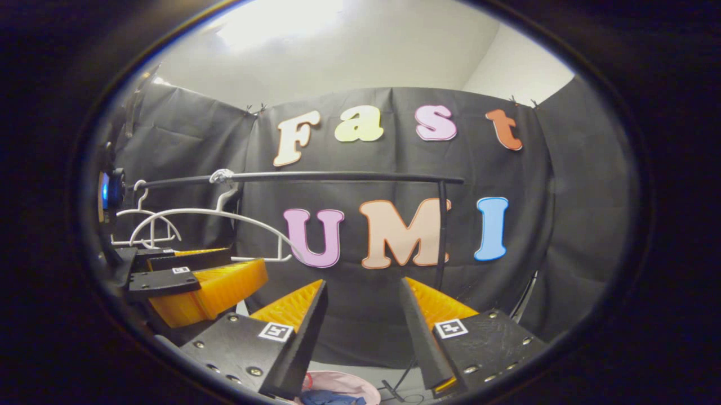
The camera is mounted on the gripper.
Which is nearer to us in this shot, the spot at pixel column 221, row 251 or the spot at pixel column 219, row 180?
The closer one is the spot at pixel column 219, row 180.
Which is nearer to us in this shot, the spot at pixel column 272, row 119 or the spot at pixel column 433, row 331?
The closer one is the spot at pixel column 433, row 331.
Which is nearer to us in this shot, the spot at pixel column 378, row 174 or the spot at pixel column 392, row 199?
The closer one is the spot at pixel column 378, row 174.
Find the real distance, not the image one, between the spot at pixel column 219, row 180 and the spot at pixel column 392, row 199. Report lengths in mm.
Around 588 mm, point to point.
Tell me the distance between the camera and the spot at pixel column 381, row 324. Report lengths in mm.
About 649 mm from the camera.
